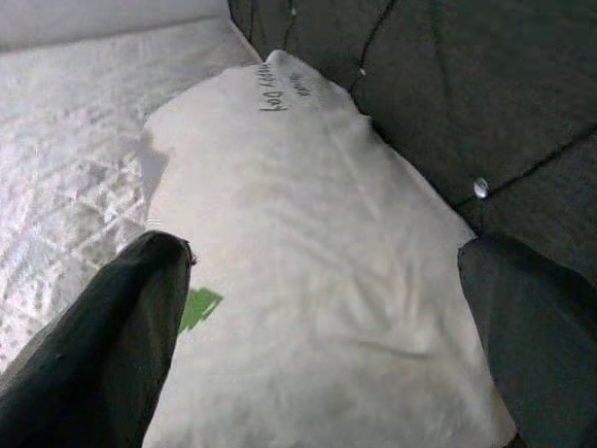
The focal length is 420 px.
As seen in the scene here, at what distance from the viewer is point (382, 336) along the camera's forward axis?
0.307 m

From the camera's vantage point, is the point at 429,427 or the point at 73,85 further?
the point at 73,85

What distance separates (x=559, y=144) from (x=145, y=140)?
50.5 centimetres

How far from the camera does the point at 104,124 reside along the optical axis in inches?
33.53

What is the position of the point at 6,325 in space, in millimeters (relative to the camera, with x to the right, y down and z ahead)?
(-348, 121, 493)

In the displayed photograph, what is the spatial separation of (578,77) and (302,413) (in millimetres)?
289

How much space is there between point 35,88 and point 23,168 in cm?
37.8

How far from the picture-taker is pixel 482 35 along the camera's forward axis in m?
0.328

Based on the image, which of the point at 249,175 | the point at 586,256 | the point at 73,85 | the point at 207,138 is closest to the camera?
the point at 586,256

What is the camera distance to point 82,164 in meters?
0.745

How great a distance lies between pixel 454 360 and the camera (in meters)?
0.302

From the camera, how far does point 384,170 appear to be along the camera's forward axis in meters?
0.415

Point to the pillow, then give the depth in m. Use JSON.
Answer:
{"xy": [313, 238], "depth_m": 0.355}

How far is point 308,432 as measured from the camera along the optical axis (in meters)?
0.307

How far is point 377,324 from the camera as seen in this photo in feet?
1.019

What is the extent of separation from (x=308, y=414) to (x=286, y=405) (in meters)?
0.017

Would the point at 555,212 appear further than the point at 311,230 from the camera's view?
No

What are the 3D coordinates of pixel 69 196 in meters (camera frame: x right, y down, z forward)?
(-0.374, -0.045, 0.677)
